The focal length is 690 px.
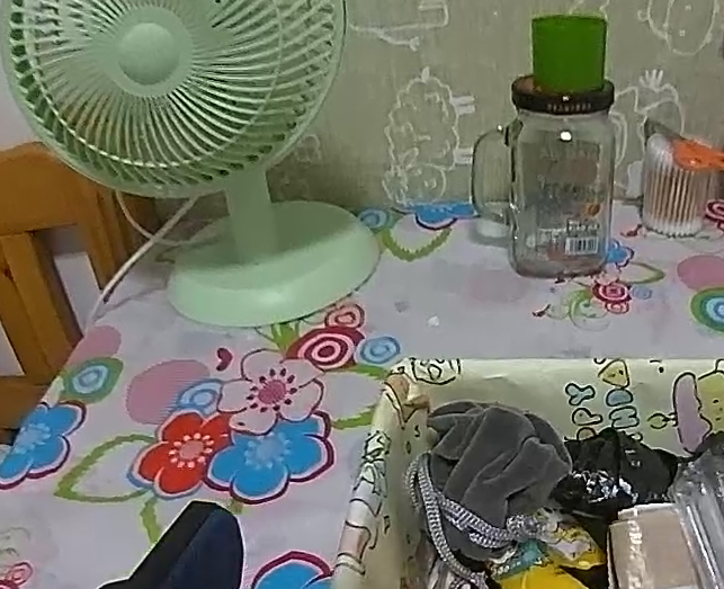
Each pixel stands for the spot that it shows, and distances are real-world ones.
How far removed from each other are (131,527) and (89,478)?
0.055 m

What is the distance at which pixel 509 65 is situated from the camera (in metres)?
0.560

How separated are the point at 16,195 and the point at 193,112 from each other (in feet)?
1.189

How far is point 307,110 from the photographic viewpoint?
40.8 cm

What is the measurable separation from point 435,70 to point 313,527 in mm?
397

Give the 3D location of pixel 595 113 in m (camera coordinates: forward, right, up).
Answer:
(0.432, 0.152, 0.123)

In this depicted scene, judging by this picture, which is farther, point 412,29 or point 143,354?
point 412,29

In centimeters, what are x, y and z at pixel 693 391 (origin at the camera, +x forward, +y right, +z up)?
(25.0, 13.0, -3.9)

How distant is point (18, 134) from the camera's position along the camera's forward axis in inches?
25.05

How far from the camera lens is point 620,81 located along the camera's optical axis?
1.808 ft

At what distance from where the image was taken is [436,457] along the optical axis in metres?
0.246

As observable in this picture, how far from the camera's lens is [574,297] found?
47.3 cm

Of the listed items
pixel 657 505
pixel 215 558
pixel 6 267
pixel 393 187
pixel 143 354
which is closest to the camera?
pixel 215 558

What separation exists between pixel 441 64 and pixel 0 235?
19.04 inches

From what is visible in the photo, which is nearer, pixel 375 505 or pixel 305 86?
pixel 375 505

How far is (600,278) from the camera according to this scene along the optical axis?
48.7 cm

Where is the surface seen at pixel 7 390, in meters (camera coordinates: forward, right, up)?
(0.790, -0.456, -0.113)

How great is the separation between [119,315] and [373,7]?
0.323 m

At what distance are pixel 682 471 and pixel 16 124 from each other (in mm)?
667

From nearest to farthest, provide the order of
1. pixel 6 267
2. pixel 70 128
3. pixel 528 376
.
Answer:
pixel 528 376, pixel 70 128, pixel 6 267

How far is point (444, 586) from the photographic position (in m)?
0.244

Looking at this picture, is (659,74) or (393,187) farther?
(393,187)

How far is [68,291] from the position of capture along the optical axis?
2.386 ft
